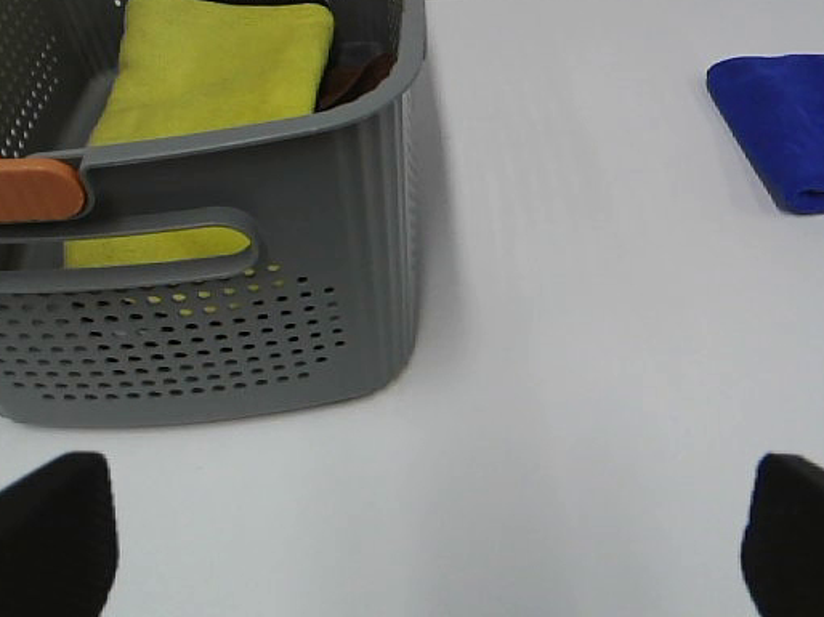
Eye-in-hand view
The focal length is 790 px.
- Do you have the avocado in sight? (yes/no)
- No
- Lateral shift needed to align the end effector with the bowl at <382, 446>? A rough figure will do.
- Bowl not found
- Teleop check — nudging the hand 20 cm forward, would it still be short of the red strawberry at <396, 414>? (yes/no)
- Red strawberry not visible
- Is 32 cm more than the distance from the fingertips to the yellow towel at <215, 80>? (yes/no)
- No
